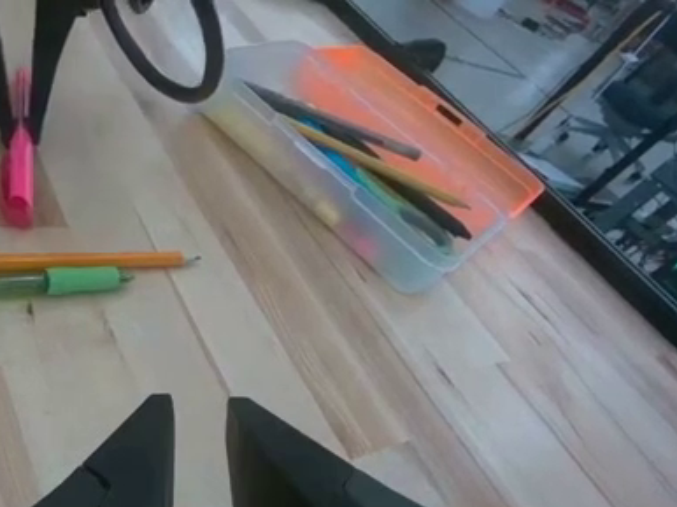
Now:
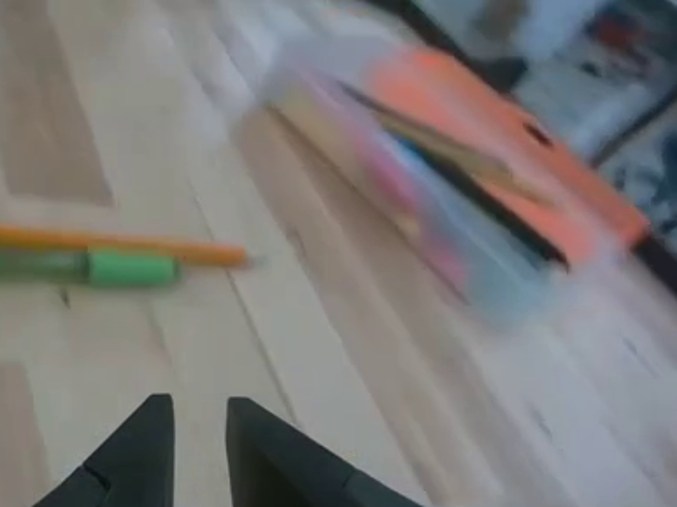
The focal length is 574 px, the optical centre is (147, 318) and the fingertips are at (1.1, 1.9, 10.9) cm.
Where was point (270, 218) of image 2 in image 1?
[204, 220]
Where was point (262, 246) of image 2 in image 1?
[196, 247]
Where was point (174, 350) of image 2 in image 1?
[125, 345]
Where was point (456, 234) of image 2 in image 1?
[368, 221]
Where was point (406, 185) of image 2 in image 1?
[321, 181]
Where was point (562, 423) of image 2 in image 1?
[465, 377]
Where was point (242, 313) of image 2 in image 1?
[182, 307]
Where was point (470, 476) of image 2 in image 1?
[384, 430]
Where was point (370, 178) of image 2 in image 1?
[291, 175]
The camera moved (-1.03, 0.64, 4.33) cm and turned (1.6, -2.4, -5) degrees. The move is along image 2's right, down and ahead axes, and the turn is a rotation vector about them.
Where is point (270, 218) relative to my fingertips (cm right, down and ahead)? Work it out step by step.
Same point in image 1: (204, 220)
Lens distortion: small
With the camera's turn undone = (204, 220) rotated by (-1.6, 2.4, 5) degrees = (236, 242)
Parallax in x = 236 - 270 = -34 px
Pixels from centre = 236 - 147 = 89 px
Depth = (focal length · move right - pixels from centre · move ahead) / parallax = (574 · (-1.03) - 89 · 4.33) / (-34) = (-591.22 - 385.37) / (-34) = -976.59 / (-34) = 28.7 cm
Right of the camera = (x - centre x) · depth / focal length = (270 - 147) · 28.7 / 574 = 6.1 cm
Down from the camera = (y - centre y) · depth / focal length = (218 - 318) · 28.7 / 574 = -5.0 cm
From the fingertips = (right, down, depth) - fingertips = (6.1, -5.0, 28.7) - (1.1, 1.9, 10.9) = (5.0, -6.9, 17.8) cm
Between the fingers? no
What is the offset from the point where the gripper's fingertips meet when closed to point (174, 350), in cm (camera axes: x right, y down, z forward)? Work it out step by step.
Same point in image 1: (125, 345)
Lens distortion: small
With the camera's turn undone = (125, 345) rotated by (-1.6, 2.4, 5) degrees = (146, 360)
Parallax in x = 146 - 174 = -28 px
Pixels from centre = 146 - 147 = -1 px
Depth = (focal length · move right - pixels from centre · move ahead) / parallax = (574 · (-1.03) - (-1) · 4.33) / (-28) = (-591.22 - (-4.33)) / (-28) = -586.89 / (-28) = 21.0 cm
Right of the camera = (x - centre x) · depth / focal length = (174 - 147) · 21.0 / 574 = 1.0 cm
Down from the camera = (y - centre y) · depth / focal length = (350 - 318) · 21.0 / 574 = 1.2 cm
From the fingertips = (right, down, depth) - fingertips = (1.0, 1.2, 21.0) - (1.1, 1.9, 10.9) = (-0.1, -0.7, 10.1) cm
Between the fingers? no
